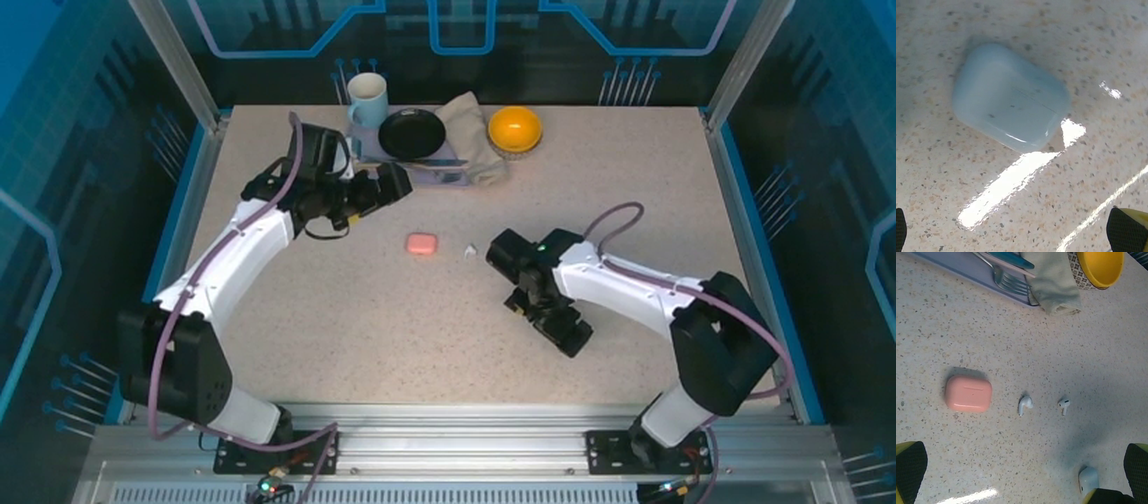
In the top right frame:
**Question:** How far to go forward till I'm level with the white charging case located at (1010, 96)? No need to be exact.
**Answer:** Roughly 4 centimetres

